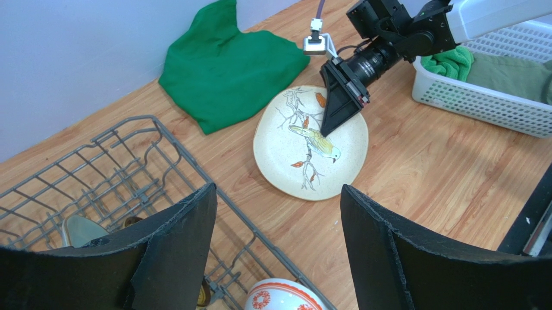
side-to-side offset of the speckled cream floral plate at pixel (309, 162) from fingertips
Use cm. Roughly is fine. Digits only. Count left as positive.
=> -5
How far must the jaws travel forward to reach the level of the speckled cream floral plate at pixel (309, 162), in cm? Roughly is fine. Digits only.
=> 23
